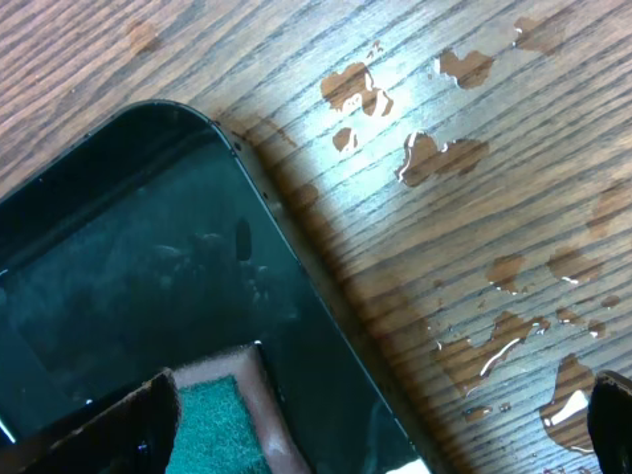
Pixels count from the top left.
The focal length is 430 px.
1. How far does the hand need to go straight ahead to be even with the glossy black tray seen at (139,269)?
roughly 0.084 m
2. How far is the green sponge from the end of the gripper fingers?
roughly 0.097 m
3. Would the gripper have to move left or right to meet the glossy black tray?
left
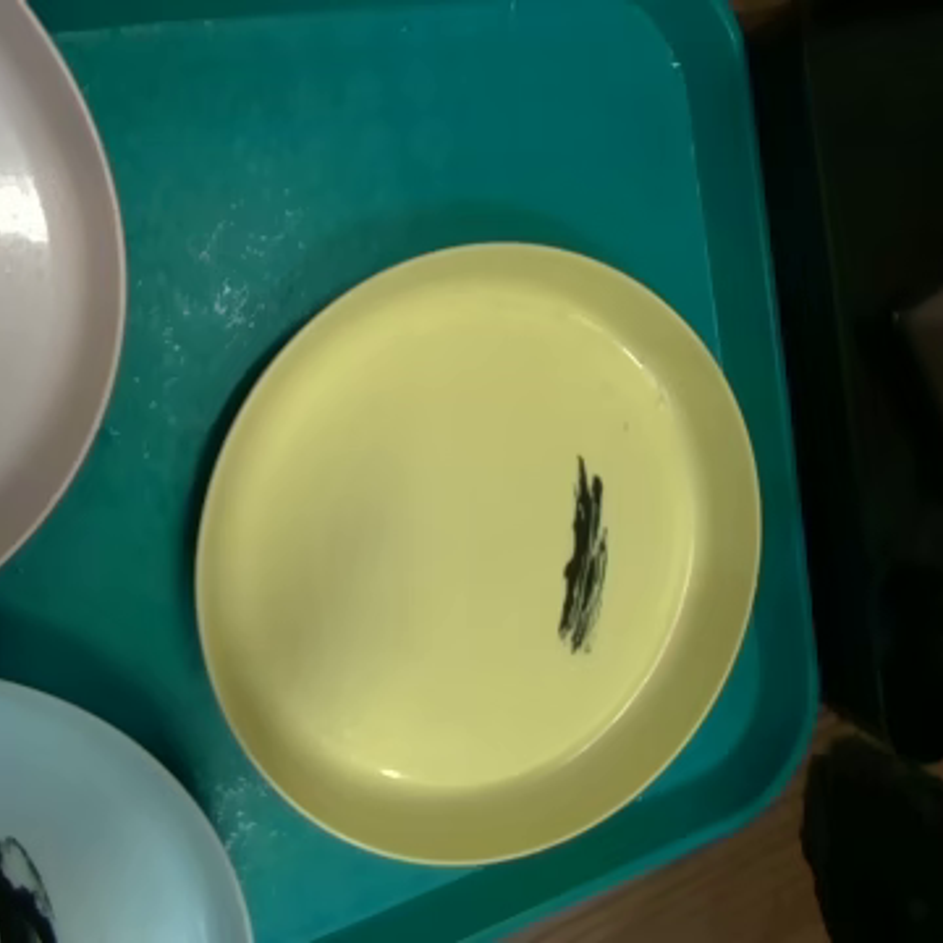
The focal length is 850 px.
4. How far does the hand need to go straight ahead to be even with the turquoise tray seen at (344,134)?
roughly 0.189 m
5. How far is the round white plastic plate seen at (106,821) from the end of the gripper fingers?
roughly 0.165 m
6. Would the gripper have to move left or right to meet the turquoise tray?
left
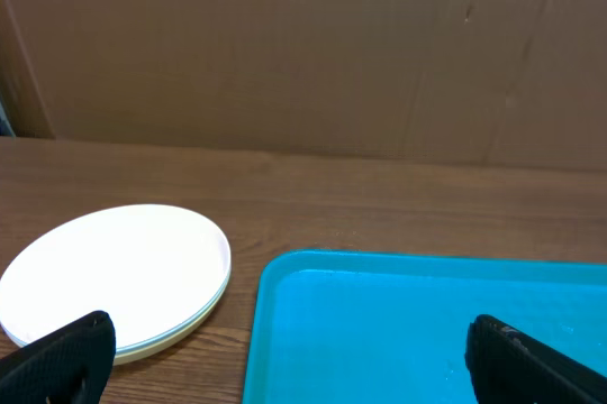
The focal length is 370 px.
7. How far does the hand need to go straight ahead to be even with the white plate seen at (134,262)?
roughly 0.221 m
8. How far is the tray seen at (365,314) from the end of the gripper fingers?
roughly 0.238 m
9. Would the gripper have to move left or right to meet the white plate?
left
